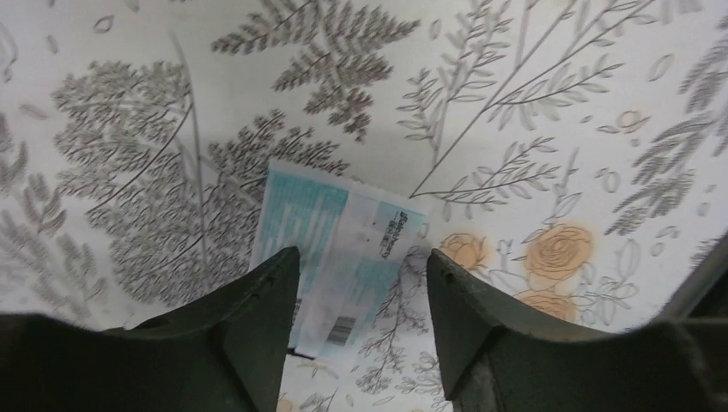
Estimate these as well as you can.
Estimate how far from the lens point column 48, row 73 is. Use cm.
Roughly 11.5 centimetres.
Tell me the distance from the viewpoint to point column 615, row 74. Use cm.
The camera is 11.5 centimetres from point column 615, row 74.
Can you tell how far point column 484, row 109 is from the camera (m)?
Somewhere near 0.121 metres.
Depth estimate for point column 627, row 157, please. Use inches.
It's roughly 5.1 inches from the lens.
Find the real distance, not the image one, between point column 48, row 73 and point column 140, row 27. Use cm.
Best guess: 3.6 centimetres.
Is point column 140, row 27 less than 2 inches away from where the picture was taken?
no
